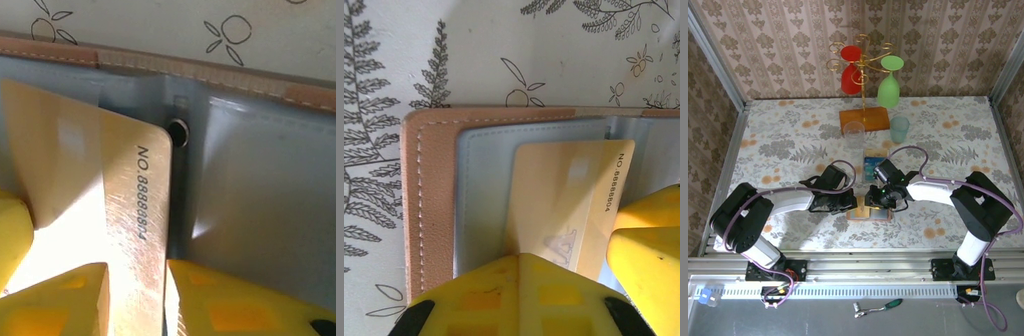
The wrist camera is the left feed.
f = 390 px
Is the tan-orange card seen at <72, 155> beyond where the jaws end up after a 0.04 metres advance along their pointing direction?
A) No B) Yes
A) No
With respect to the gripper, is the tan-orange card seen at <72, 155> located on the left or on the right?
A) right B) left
B) left
